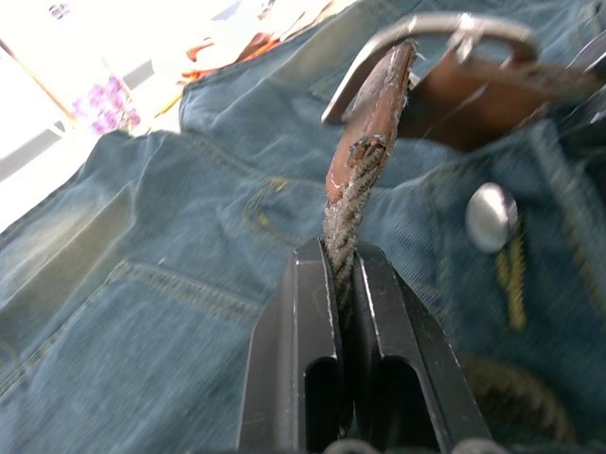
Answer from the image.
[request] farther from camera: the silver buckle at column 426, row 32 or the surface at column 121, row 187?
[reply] The surface at column 121, row 187.
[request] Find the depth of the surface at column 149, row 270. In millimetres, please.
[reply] 208 millimetres.
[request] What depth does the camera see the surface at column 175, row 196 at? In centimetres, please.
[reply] 25.3 centimetres.
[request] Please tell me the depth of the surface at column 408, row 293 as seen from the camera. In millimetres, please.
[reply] 71 millimetres.
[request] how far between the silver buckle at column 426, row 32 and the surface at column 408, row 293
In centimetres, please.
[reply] 7.2 centimetres.
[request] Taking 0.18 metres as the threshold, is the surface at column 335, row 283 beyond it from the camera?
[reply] No.
